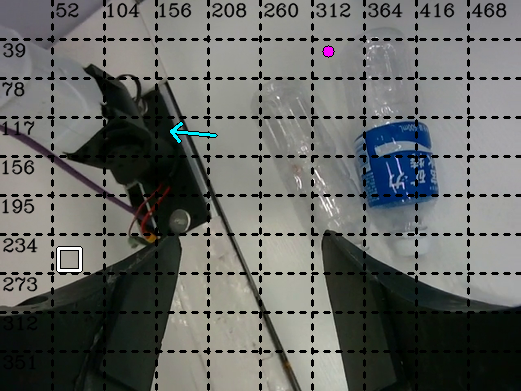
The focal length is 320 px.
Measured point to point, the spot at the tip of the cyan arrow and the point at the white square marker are 24.5 cm apart.
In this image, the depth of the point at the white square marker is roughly 46.8 cm.
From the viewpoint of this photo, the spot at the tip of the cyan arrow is 42.4 cm away.
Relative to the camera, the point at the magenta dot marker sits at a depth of 37.4 cm.
